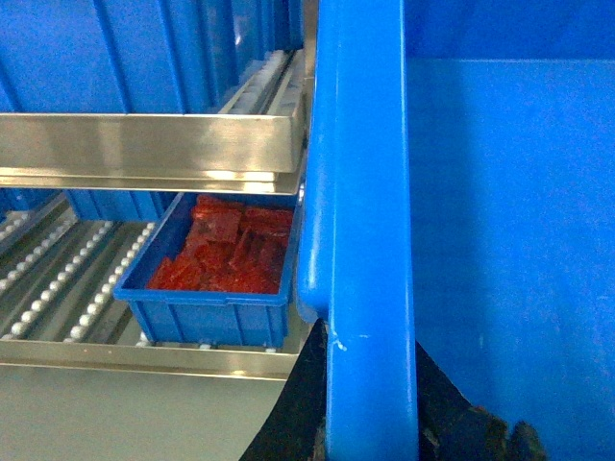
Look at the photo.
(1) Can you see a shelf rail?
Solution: Yes
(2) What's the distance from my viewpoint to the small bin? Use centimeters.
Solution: The small bin has a depth from the camera of 81.3 centimeters.
